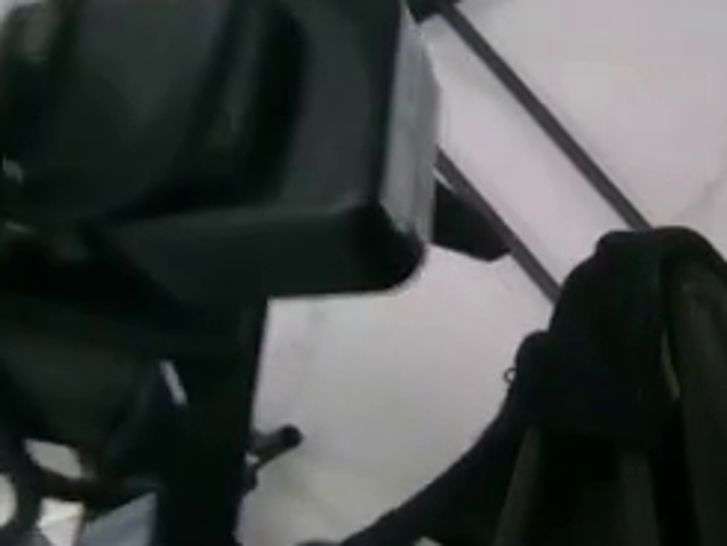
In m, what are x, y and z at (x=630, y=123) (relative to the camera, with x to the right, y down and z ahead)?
(0.331, -0.188, 1.166)

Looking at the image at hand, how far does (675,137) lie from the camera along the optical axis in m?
1.165

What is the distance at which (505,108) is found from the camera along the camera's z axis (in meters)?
1.155

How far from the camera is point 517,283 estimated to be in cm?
107.6

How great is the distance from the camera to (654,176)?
114.3cm

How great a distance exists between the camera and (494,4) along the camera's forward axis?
1.209 m

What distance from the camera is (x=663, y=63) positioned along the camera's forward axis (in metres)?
1.201

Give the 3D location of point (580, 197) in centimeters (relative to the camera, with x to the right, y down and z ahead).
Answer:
(25.7, -9.1, 112.2)

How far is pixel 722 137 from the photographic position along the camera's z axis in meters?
1.170

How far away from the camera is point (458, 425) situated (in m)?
1.015

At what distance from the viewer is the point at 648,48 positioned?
3.965 feet
